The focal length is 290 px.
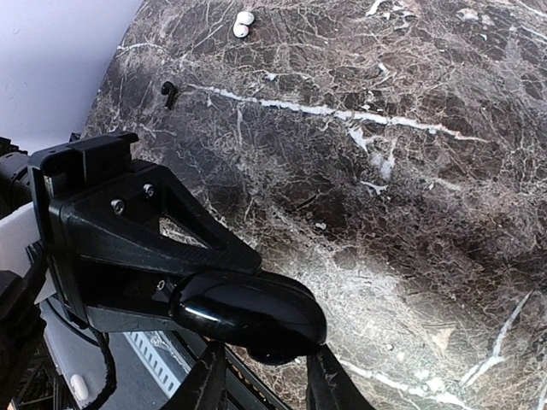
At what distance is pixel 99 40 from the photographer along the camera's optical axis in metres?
0.41

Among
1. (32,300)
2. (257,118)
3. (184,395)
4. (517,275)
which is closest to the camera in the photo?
(184,395)

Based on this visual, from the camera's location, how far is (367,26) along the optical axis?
0.19 meters

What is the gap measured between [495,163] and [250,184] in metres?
0.18

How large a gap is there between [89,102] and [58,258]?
486mm

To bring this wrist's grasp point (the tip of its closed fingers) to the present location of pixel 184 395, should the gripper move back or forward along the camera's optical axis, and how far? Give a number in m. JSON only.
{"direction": "back", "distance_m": 0.033}

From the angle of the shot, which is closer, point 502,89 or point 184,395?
point 184,395

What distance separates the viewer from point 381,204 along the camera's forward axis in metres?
0.18

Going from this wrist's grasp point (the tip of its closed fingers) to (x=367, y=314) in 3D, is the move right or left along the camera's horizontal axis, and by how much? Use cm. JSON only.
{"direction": "right", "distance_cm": 6.7}

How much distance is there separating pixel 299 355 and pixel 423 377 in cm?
13.3

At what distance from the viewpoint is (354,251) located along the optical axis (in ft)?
0.61

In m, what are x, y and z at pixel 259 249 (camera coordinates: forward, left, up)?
(0.227, 0.005, -0.034)

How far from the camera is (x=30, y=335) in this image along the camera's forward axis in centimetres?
7.9

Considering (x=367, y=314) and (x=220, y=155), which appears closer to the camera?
(x=367, y=314)

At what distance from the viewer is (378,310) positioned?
17.4cm

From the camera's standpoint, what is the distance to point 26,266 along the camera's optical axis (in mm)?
103

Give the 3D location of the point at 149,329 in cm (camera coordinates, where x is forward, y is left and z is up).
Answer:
(11.9, 5.3, -5.6)

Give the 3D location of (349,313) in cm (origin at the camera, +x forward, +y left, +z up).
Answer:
(18.4, -5.7, -7.3)

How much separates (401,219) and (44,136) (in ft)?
1.94

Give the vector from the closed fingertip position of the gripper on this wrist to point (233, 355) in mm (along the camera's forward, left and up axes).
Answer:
(140, 28, -80)

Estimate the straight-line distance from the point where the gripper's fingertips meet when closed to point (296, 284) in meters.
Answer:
0.03

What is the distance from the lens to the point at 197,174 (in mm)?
271

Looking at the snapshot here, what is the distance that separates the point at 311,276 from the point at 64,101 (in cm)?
52.8

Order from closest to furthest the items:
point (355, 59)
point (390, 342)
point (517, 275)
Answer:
point (517, 275) < point (390, 342) < point (355, 59)

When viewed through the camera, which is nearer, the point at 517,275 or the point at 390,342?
the point at 517,275

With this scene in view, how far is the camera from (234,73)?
0.26 meters

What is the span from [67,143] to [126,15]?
46.9 cm
